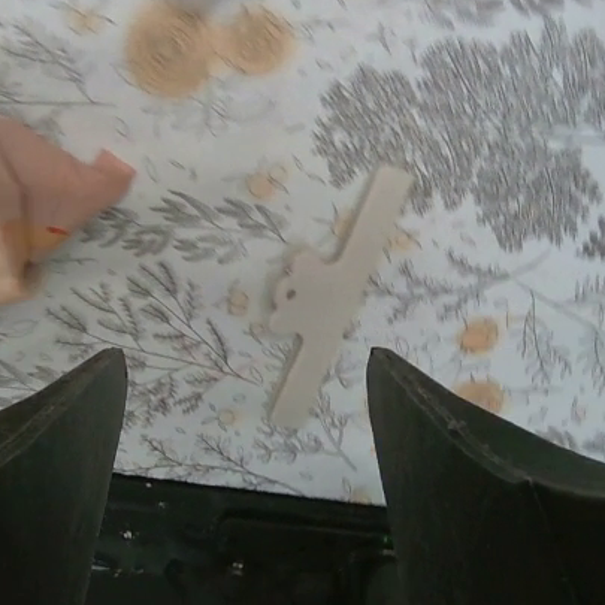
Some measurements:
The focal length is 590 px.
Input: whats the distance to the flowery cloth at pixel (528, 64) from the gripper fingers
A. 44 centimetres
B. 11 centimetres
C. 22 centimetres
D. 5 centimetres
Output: C
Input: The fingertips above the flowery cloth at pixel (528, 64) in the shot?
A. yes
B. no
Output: B
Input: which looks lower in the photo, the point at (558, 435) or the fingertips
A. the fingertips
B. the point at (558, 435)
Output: B
